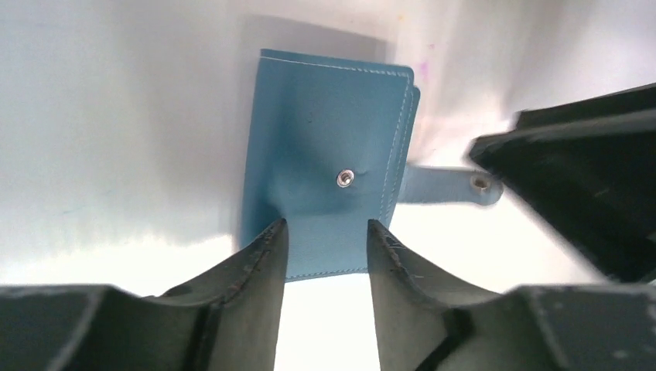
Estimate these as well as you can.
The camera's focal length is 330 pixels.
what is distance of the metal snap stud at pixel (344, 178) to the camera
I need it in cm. ~15.0 cm
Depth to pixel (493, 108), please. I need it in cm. ~20.1 cm
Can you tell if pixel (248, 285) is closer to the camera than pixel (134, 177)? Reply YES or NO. YES
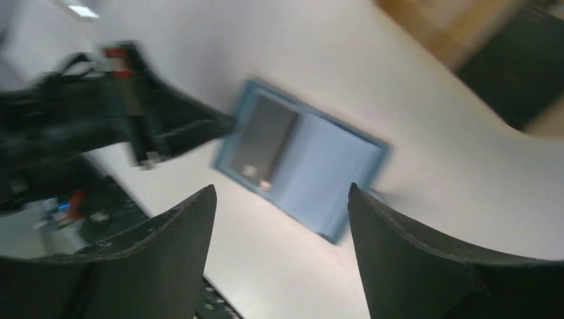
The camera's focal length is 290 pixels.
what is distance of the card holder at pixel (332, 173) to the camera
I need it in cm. ~27.0 cm
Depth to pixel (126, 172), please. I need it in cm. ~37.4 cm
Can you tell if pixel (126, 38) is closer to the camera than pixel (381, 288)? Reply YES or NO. NO
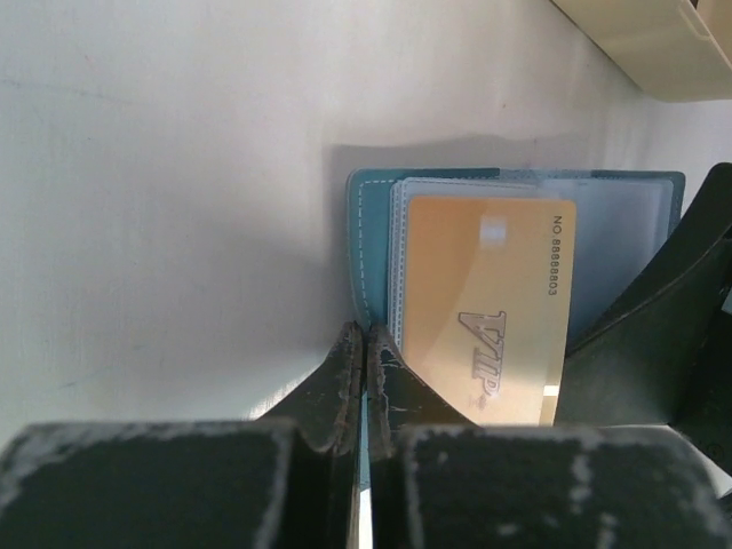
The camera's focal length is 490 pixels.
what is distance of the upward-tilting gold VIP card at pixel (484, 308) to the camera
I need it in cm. ~14.6 cm
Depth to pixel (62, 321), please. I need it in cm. ~10.5 cm
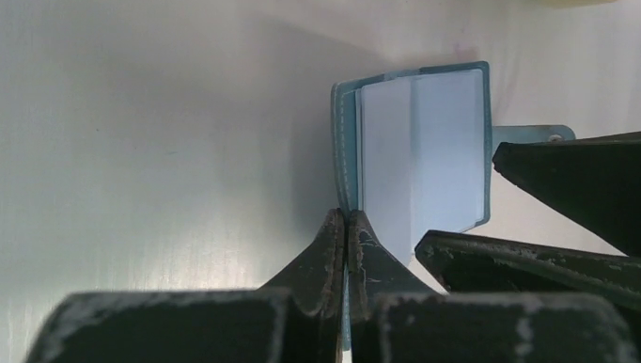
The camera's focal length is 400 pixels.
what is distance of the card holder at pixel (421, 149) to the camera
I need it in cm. ~16.9 cm
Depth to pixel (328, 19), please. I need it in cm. ~17.4 cm
